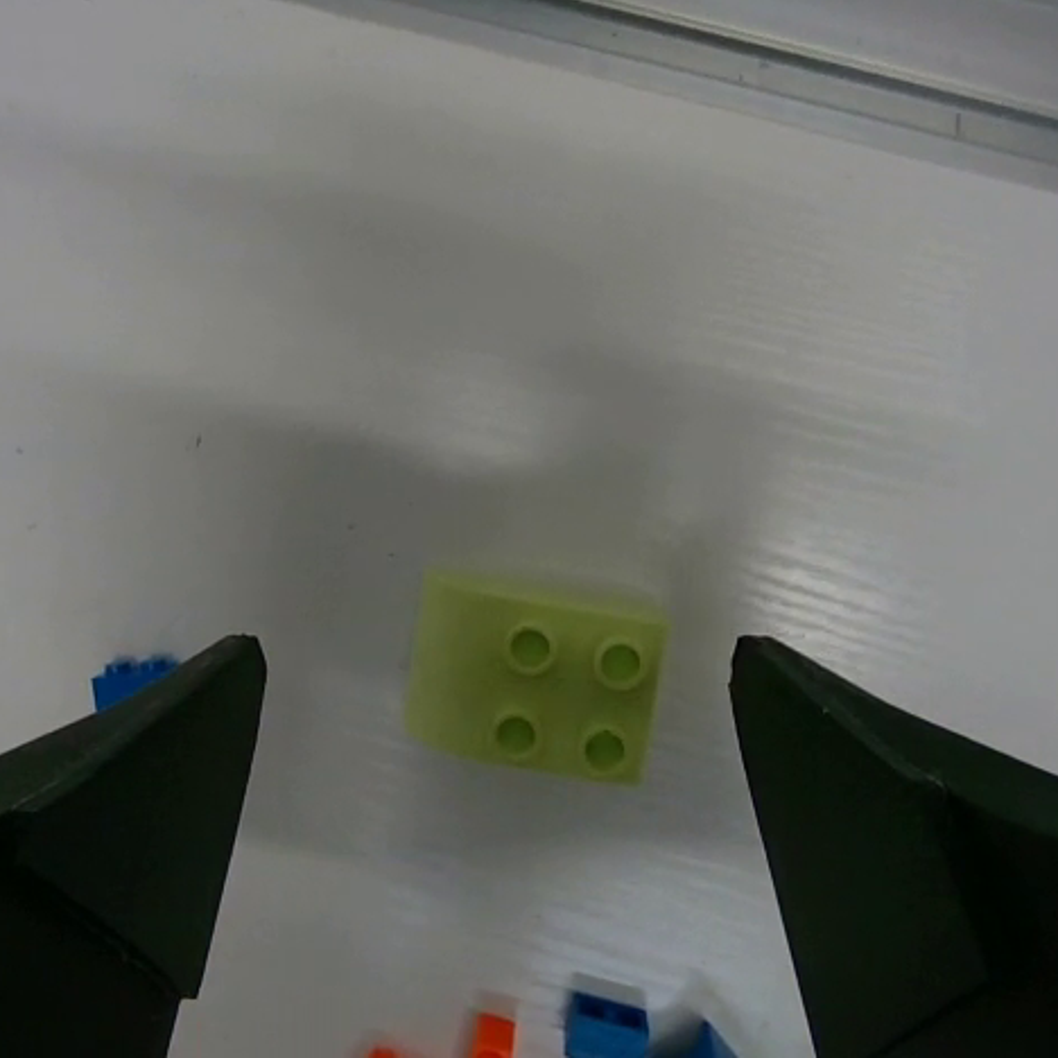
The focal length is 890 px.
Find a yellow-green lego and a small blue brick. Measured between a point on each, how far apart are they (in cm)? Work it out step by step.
Yellow-green lego: at (527, 674), depth ≈ 16.1 cm
Small blue brick: at (609, 1025), depth ≈ 18.1 cm
Difference in the image plane ≈ 7.7 cm
Depth difference = 18.1 − 16.1 = 2.0 cm
Distance = √(difference in the image plane² + depth difference²) = √(7.7² + 2.0²) = 8.0 cm
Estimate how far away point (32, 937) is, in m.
0.077
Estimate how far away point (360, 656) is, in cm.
18.2
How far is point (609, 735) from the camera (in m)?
0.162
